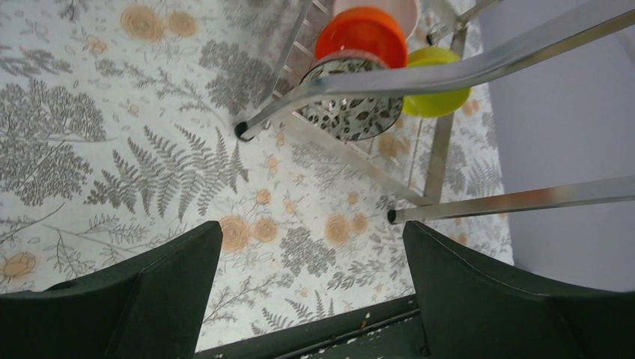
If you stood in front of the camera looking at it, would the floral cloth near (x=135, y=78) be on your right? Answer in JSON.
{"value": "yes"}
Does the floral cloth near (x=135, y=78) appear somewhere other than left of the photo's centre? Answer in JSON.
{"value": "no"}
